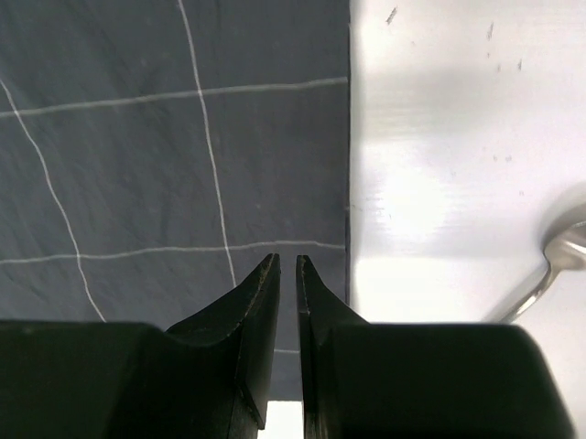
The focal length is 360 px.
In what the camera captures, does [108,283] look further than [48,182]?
Yes

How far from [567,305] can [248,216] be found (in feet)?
0.726

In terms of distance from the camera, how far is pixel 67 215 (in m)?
0.213

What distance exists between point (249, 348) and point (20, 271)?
0.230m

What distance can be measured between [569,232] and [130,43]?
257 mm

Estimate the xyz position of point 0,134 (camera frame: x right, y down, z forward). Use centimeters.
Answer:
(-16.1, -4.4, 19.0)

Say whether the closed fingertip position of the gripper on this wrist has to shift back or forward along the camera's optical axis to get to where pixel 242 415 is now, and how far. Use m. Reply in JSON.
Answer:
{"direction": "back", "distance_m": 0.074}

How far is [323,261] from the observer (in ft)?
0.722

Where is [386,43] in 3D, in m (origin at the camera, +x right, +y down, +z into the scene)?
(0.041, -0.082, 0.169)

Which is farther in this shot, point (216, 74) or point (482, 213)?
point (482, 213)

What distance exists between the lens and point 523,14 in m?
0.162

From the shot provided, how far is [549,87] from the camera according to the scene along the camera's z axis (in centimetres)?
17.6

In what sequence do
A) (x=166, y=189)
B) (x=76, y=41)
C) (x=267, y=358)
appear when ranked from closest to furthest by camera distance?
1. (x=267, y=358)
2. (x=76, y=41)
3. (x=166, y=189)

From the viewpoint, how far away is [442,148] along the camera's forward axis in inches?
7.57

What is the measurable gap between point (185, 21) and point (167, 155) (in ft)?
0.220

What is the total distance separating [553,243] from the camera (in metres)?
0.213

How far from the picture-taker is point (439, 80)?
0.578 ft

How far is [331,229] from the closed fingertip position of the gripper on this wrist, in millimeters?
66

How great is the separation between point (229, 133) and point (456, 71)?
0.385ft

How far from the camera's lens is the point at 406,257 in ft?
0.740

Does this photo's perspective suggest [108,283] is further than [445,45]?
Yes

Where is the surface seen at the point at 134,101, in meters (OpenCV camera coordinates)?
(-0.084, -0.058, 0.180)

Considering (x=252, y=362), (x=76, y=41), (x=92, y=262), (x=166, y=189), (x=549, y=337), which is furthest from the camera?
(x=549, y=337)

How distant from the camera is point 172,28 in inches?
6.45

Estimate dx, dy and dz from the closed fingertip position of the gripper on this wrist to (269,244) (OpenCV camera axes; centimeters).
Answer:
(-1.3, -0.2, 6.8)

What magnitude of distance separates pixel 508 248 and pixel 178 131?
0.675 feet

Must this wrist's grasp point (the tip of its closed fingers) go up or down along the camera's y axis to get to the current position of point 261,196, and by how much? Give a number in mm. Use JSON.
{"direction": "up", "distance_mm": 31}
